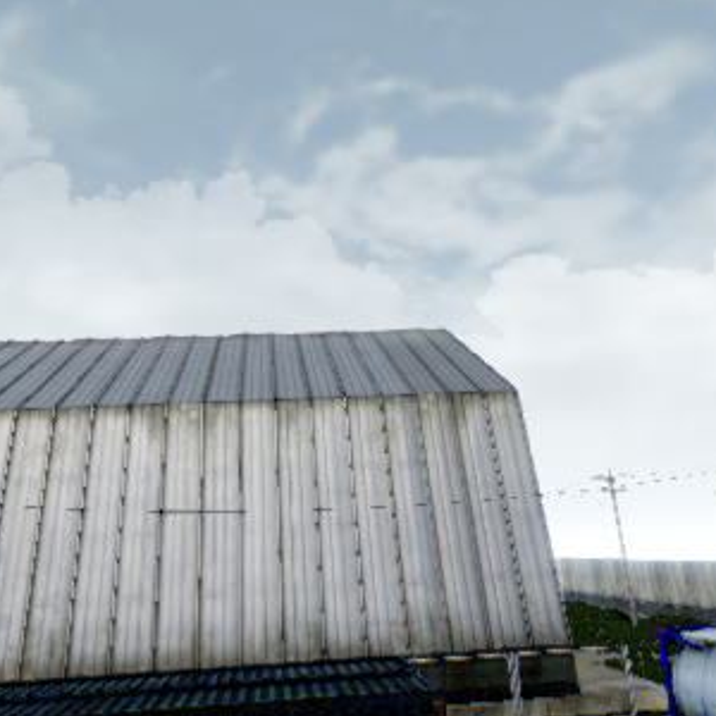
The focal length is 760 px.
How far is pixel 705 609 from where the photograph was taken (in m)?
51.6

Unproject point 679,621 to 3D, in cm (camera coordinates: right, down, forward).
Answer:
(2019, 1654, 5135)

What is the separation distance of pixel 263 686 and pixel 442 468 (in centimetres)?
1491

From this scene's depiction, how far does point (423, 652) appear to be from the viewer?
27.6 metres

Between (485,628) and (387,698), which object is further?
(485,628)

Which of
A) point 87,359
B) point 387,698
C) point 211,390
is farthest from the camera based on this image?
point 87,359

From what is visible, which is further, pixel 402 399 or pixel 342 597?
pixel 402 399

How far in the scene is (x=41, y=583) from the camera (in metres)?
27.4

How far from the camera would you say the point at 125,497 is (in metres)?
29.0

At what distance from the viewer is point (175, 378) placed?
112 ft

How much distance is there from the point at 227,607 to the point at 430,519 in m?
8.04

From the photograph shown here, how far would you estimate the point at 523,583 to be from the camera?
29.0 m

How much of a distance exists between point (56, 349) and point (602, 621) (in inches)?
1544

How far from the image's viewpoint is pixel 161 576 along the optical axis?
27.9 metres

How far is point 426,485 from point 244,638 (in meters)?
8.59

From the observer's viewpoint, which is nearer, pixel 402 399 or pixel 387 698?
pixel 387 698

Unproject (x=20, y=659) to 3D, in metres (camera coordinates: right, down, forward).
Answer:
(-11.30, 9.95, 26.16)

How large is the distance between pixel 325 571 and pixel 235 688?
1170 centimetres

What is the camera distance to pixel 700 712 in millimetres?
20646

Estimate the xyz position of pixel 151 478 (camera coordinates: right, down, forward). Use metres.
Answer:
(-7.93, 4.53, 29.39)

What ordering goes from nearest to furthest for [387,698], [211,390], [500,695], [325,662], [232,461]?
[387,698] < [325,662] < [500,695] < [232,461] < [211,390]

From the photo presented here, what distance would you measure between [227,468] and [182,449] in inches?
76.6

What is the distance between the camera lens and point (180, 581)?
27.9m
